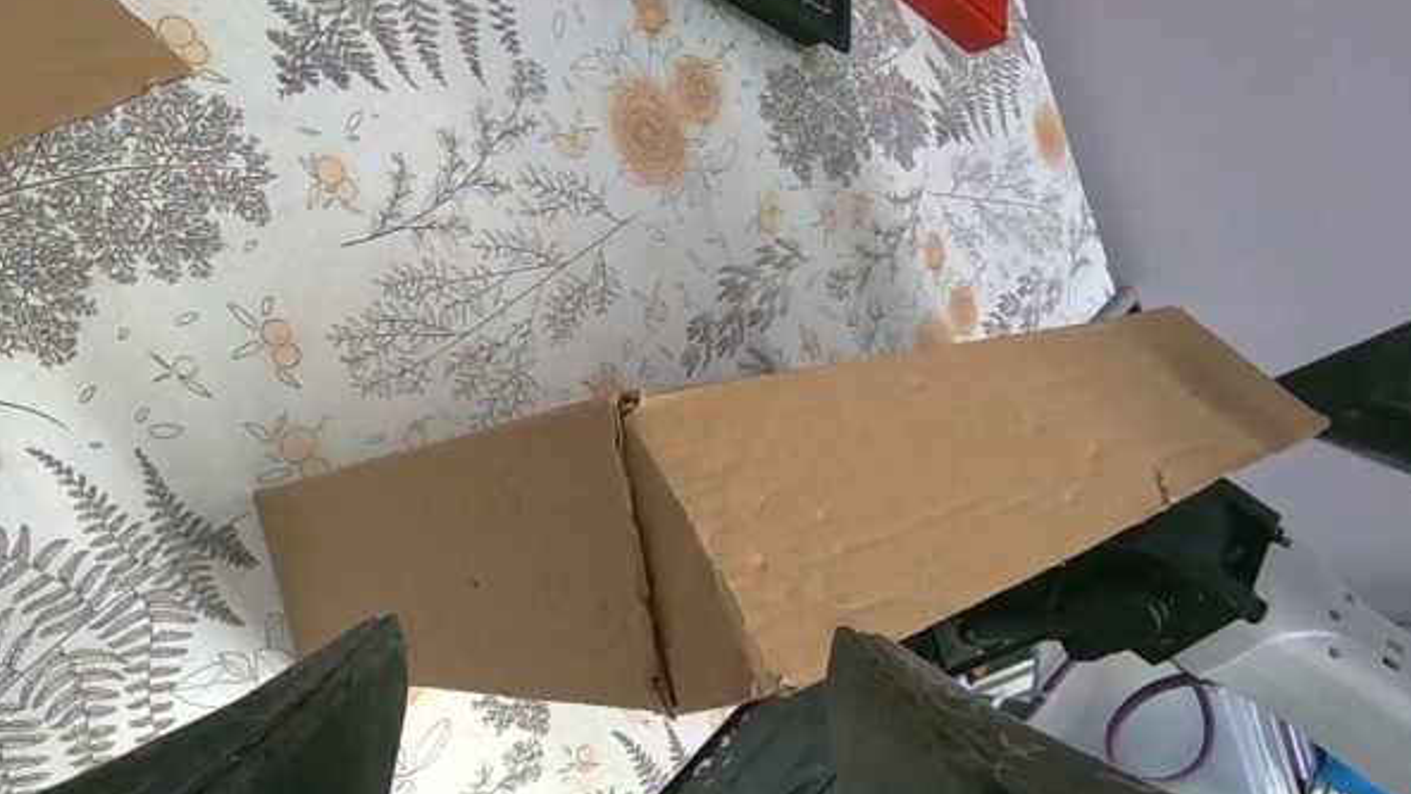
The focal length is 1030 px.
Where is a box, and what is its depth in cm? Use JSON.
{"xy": [623, 551], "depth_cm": 19.3}
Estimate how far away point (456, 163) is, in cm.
37.7
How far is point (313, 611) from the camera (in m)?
0.31
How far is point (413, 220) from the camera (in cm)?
36.5
